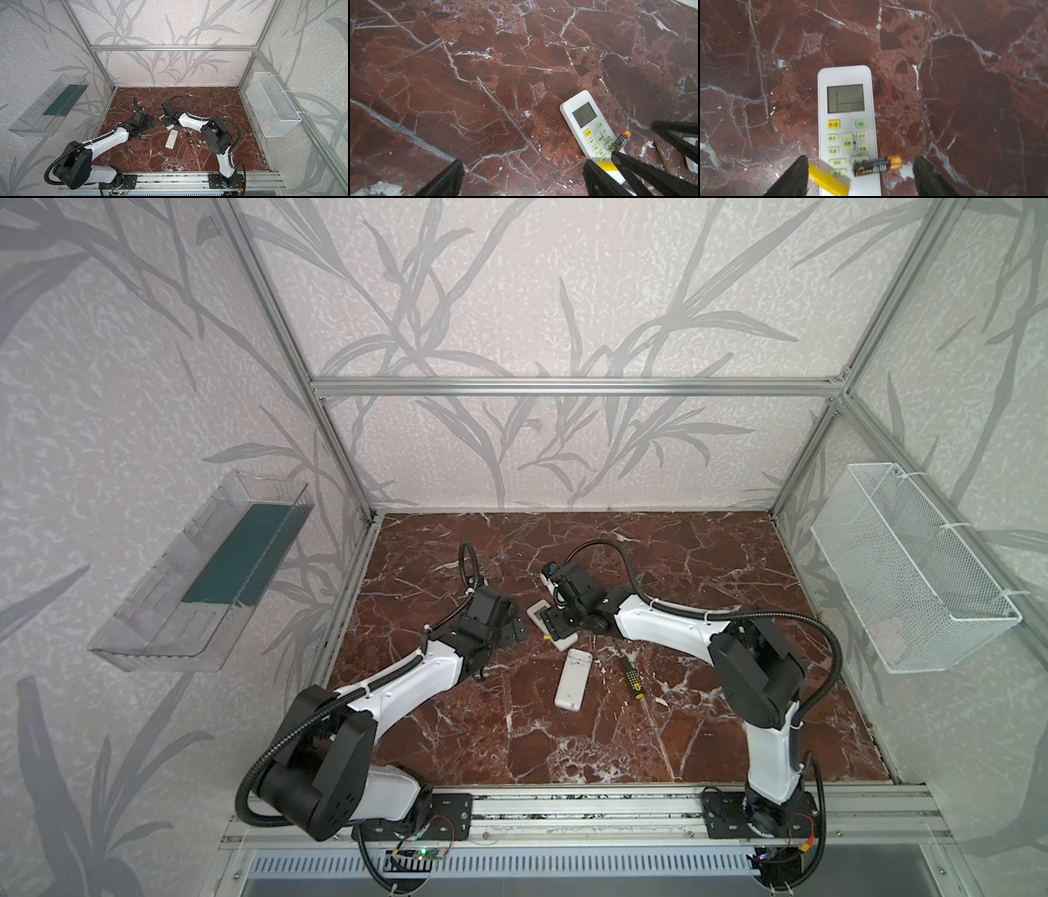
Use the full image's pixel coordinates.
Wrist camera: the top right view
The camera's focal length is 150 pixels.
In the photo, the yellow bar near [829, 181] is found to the left of the gripper.
